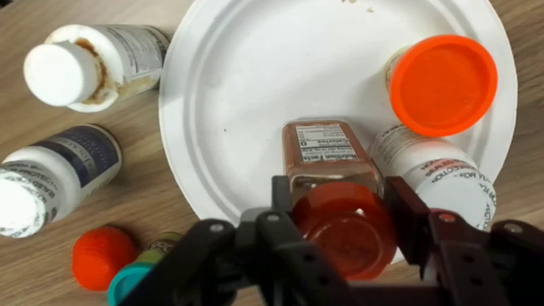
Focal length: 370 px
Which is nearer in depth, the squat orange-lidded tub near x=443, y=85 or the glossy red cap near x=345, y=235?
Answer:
The glossy red cap
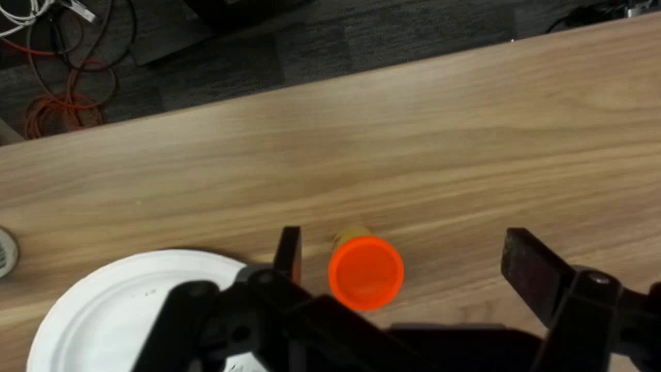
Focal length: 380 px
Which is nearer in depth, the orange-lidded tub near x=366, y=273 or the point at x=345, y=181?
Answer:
The orange-lidded tub near x=366, y=273
